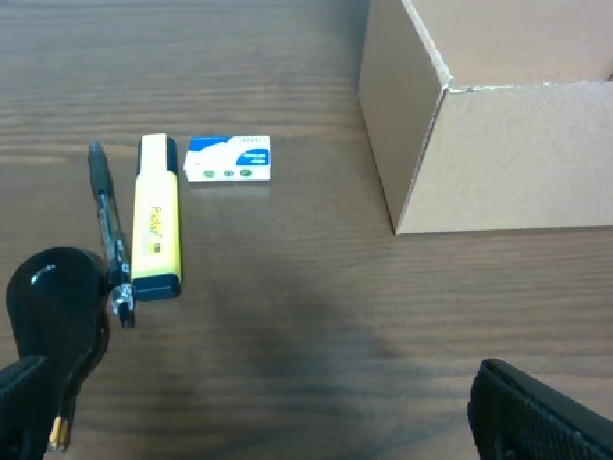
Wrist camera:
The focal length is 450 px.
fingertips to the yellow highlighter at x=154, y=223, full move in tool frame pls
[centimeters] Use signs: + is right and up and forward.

(-5.7, -3.8, 15.3)

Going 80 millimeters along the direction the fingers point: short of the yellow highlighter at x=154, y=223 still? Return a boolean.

true

